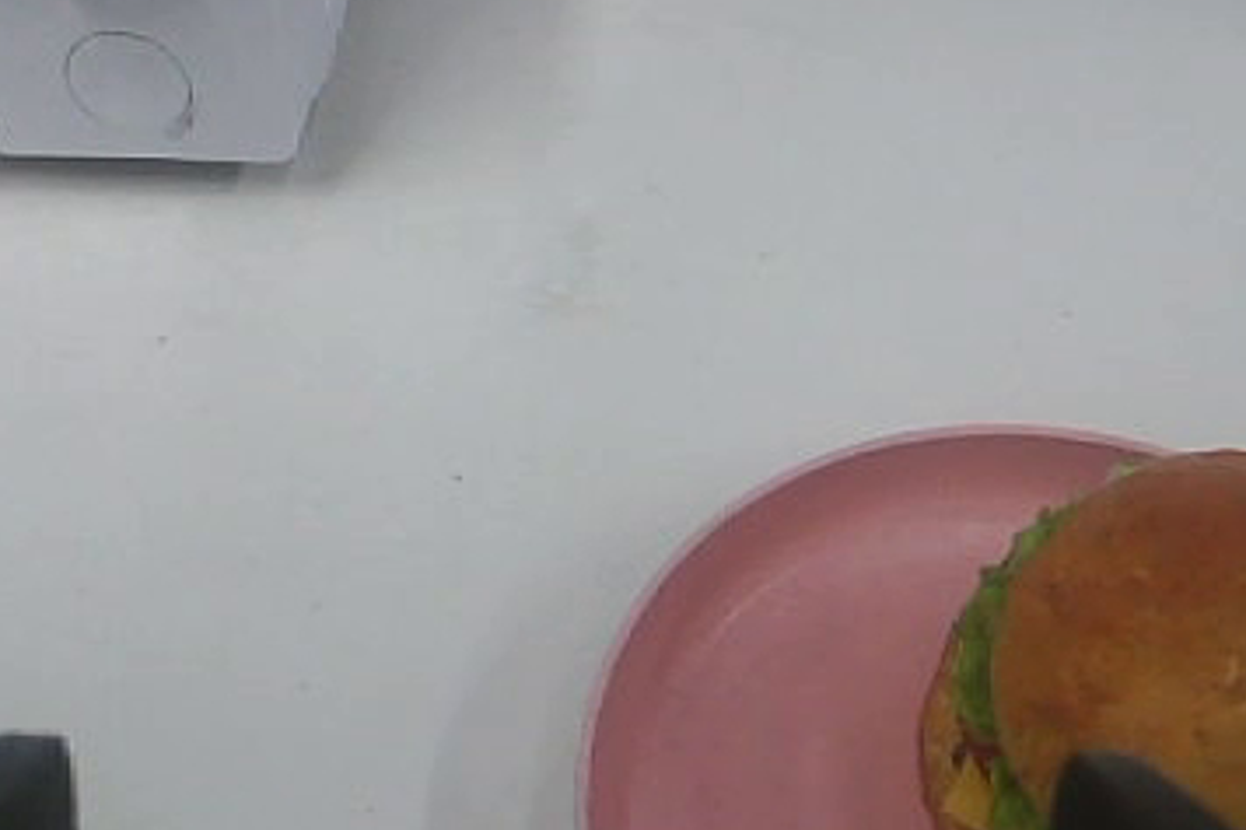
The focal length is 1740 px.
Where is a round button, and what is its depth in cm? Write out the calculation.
Location: (127, 82)
Endpoints: (71, 84), (190, 84)
Size in pixels = 190 − 71 = 119 px
True size ≈ 3.5 cm
Depth = focal length × true size ÷ size in pixels = 1740 × 3.5 ÷ 119 = 51.2 cm
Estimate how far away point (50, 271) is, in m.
0.515
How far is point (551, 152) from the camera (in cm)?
54.7
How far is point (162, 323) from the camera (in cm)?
49.9
